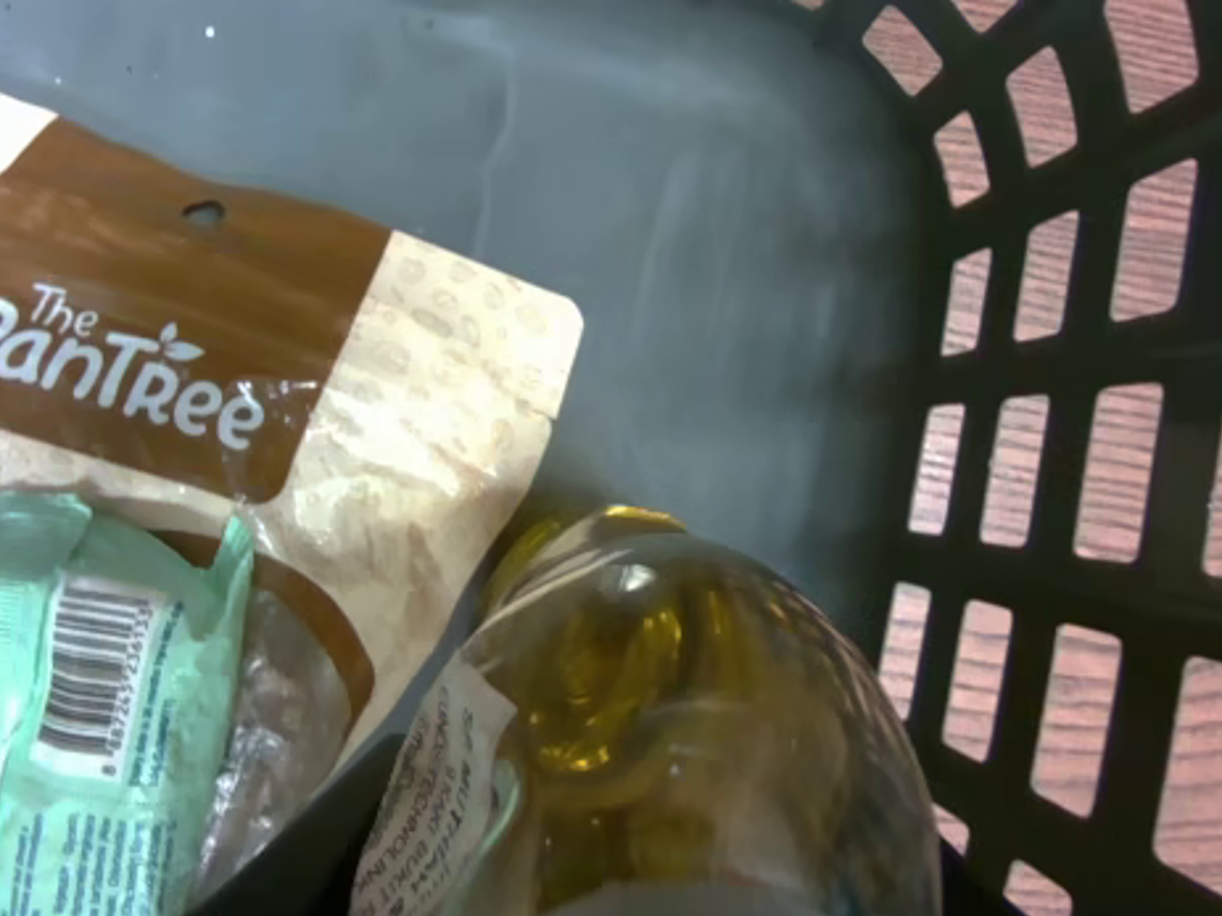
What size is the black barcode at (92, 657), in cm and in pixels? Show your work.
True span ≈ 2.4 cm
Opposite edges: (71, 750), (108, 593)
Span in pixels = √((108 - 71)² + (750 - 593)²) = 161 px
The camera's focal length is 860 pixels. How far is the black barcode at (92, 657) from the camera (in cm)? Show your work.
Distance from the camera = focal length × true span / span in pixels = 860 × 2.4 / 161 = 12.8 cm
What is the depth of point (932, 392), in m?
0.172
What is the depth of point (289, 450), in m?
0.151
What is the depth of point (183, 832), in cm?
13.2
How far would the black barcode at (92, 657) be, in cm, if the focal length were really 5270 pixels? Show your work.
Distance from the camera = focal length × true span / span in pixels = 5270 × 2.4 / 161 = 78.6 cm
